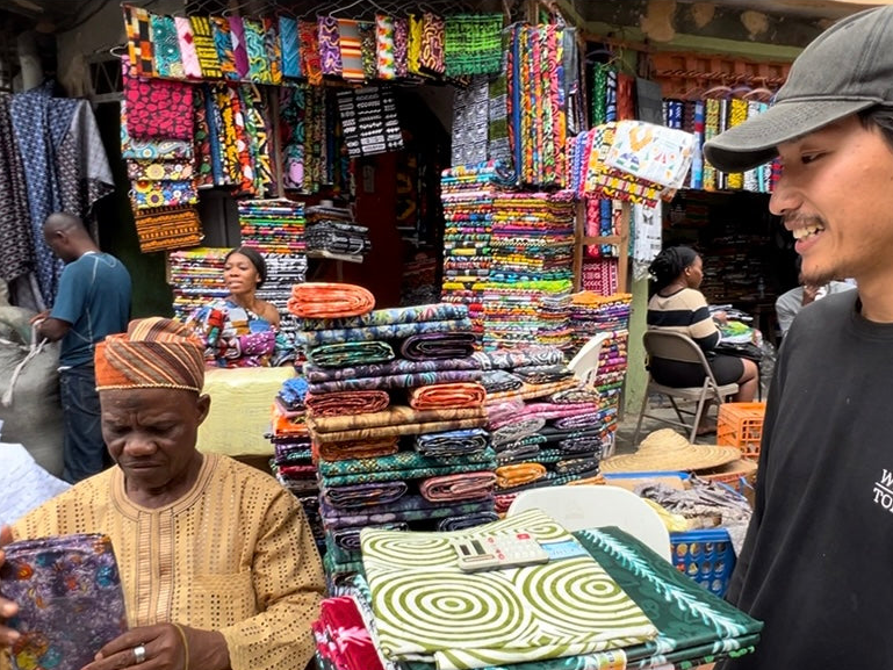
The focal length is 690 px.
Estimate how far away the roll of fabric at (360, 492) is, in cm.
221.3
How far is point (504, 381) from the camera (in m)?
3.330
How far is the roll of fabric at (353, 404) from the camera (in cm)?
213.9
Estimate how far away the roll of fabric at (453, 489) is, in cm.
229.1
